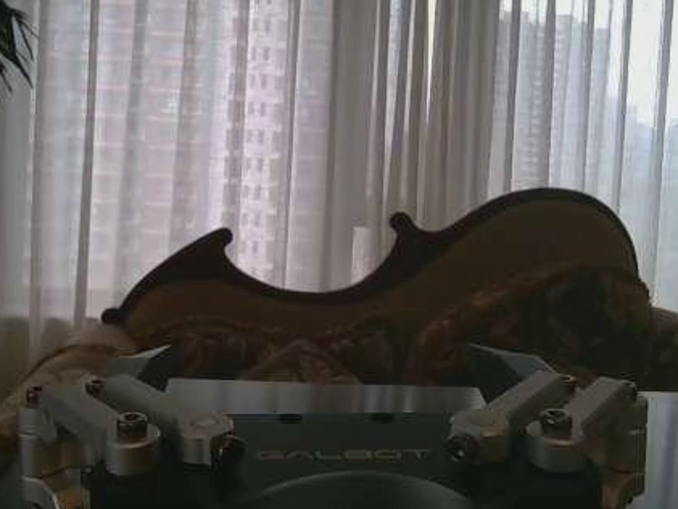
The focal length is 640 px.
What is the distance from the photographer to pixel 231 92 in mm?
2403

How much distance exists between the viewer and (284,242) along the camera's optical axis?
250.2 cm

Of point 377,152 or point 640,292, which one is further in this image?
point 377,152

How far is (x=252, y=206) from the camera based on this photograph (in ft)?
8.084

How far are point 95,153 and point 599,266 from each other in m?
1.769

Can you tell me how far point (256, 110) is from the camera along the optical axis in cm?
242.9

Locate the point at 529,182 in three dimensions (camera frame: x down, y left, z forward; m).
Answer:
(-0.296, -0.770, 2.647)

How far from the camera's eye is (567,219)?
2.040m

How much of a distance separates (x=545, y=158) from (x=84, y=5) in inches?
76.30

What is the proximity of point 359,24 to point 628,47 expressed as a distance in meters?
1.162

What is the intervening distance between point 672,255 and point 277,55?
186.6cm

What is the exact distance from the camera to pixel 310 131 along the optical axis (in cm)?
247.9

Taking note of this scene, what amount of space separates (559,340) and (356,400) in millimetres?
1251

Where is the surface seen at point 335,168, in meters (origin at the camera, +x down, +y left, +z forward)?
(-0.343, 0.017, 2.513)

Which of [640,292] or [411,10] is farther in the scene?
[411,10]

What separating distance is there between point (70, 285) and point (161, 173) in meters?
0.553

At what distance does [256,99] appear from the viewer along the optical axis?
95.47 inches

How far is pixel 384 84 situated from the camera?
2517 mm

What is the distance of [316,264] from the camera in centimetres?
253.5

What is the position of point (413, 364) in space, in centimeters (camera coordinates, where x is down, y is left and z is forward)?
(29.5, -19.5, 175.6)

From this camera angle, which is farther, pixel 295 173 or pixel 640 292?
pixel 295 173
